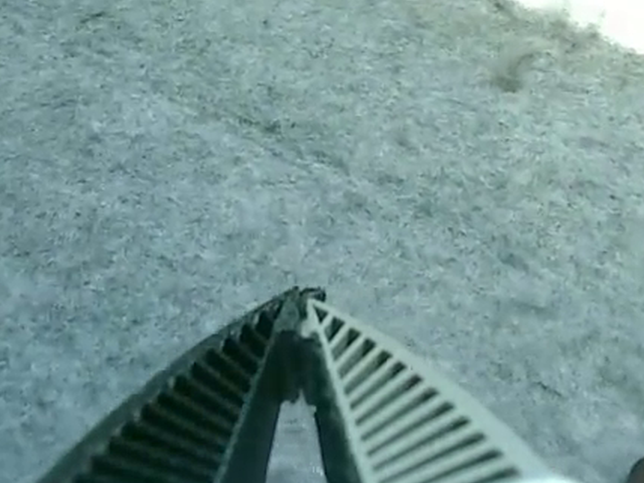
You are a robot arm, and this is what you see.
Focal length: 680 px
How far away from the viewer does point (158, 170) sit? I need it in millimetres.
Roughly 232mm from the viewpoint.
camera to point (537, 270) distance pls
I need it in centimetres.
21.8cm or so.
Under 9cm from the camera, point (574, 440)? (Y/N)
N.
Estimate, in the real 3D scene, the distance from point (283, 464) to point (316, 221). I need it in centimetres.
I get 7.7cm.
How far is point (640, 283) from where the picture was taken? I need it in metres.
0.218m, roughly.
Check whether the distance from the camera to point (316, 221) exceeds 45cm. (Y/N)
N.
